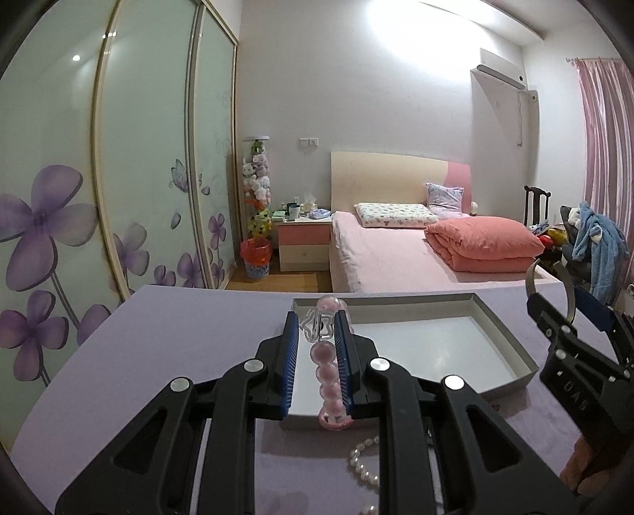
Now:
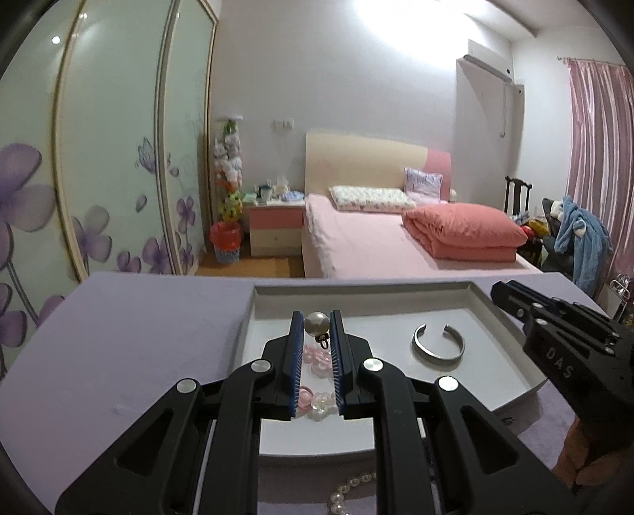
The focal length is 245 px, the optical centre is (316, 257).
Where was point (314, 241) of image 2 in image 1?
[341, 257]
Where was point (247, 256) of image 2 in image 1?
[276, 271]
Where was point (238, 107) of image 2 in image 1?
[265, 126]
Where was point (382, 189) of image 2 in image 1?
[405, 204]
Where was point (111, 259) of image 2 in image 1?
[148, 273]
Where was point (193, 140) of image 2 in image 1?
[222, 160]
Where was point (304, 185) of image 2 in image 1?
[330, 203]
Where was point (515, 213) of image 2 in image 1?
[535, 222]
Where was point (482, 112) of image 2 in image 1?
[498, 122]
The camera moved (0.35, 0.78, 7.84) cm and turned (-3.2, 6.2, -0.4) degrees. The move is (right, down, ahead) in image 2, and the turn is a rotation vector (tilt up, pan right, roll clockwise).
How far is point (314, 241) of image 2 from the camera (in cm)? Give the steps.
Same point in image 1: (341, 257)
Lens distortion: small
Corrected for the turn = (341, 257) rotated by (3.2, -6.2, 0.4) degrees = (314, 243)
Disparity in y = 243 - 241 = 2 px, too small to triangulate
Estimated depth ≈ 138.1 cm
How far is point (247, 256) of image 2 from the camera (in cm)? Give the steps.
Same point in image 1: (276, 271)
Lens distortion: small
Corrected for the turn = (276, 271) rotated by (3.2, -6.2, 0.4) degrees = (248, 257)
Disparity in x = 248 - 247 = 1 px, too small to triangulate
Estimated depth ≈ 200.7 cm
